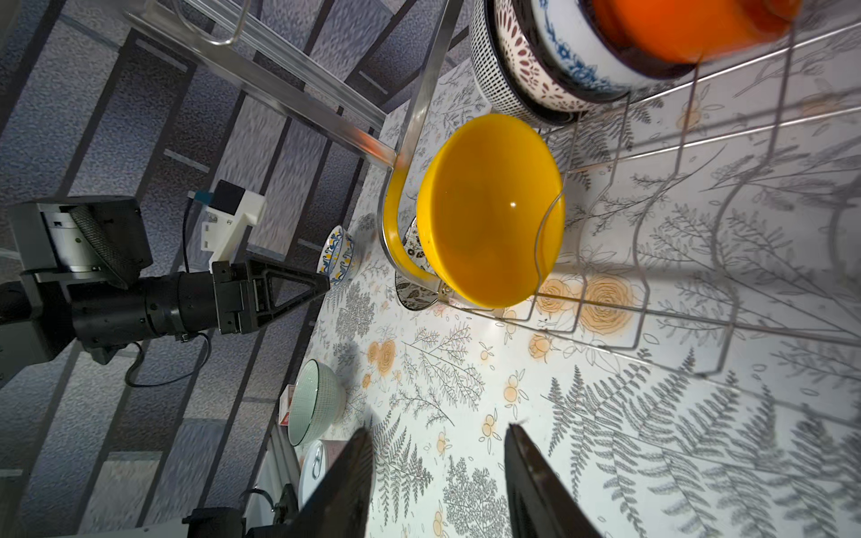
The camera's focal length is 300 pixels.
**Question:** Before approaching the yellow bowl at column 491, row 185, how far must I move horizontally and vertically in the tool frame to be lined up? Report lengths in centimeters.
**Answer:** right: 3.6 centimeters, up: 4.6 centimeters

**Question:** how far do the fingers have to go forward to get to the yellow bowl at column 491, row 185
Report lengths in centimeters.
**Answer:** 14.2 centimeters

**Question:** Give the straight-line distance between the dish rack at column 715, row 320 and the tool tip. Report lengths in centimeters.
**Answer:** 16.7 centimeters

